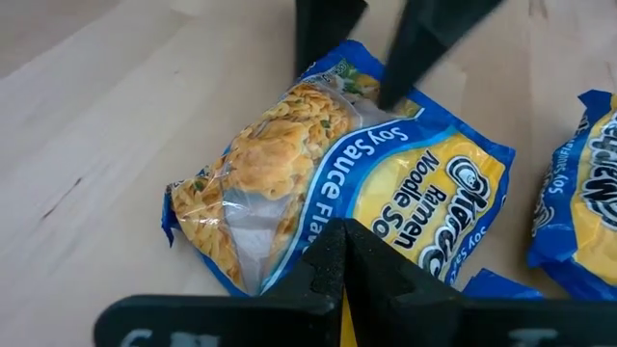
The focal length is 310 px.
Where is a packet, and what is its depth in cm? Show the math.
Position in the image: (399, 170)
Opposite edges: (242, 131), (454, 279)
Size in pixels = √((454 - 242)² + (279 - 131)²) = 259 px
Actual size ≈ 10.5 cm
Depth = focal length · actual size / size in pixels = 310 · 10.5 / 259 = 12.6 cm
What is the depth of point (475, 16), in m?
0.123
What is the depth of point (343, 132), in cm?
13.0
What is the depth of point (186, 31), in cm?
16.1
